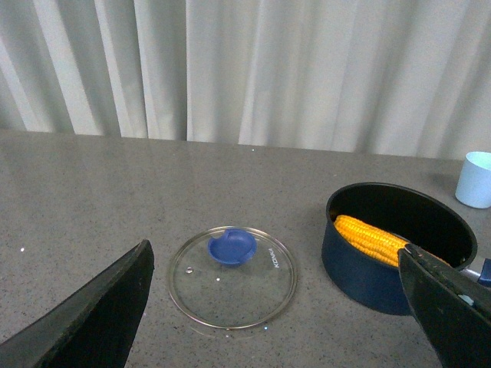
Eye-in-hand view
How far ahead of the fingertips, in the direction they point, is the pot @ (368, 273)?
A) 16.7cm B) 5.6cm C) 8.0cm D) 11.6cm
A
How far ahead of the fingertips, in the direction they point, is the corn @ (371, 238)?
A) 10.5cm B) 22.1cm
B
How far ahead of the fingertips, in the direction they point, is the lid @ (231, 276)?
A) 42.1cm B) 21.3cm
B
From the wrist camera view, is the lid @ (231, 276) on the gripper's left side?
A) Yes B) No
A
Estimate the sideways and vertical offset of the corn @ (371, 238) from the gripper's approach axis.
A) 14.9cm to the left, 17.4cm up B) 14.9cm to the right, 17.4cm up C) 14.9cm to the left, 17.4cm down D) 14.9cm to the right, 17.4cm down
D
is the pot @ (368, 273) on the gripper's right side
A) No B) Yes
B
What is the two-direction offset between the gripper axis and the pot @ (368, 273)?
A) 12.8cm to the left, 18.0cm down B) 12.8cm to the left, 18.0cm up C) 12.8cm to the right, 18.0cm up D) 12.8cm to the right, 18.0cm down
D
